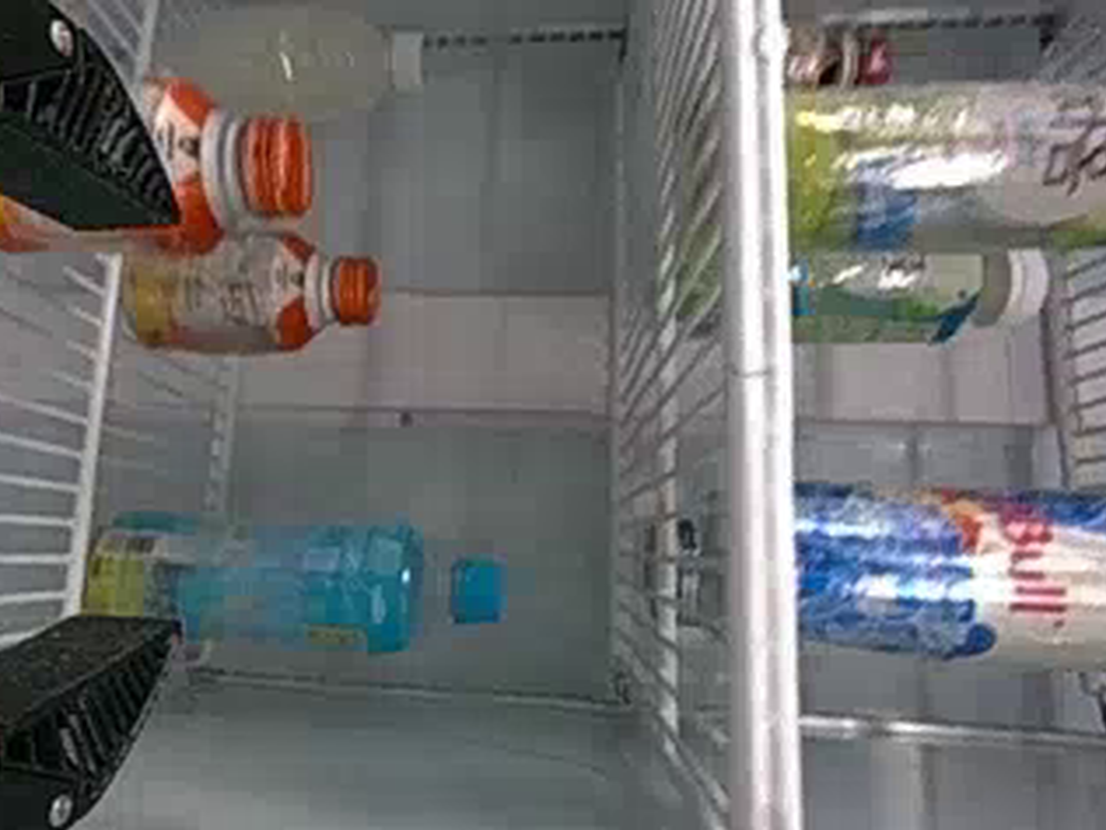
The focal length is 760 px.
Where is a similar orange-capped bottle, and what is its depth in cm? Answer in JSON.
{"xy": [250, 299], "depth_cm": 38.7}
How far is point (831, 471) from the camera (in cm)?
51.5
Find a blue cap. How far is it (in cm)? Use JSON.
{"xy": [477, 607], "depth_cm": 36.4}
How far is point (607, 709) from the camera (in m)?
0.46
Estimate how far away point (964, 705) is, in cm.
47.8
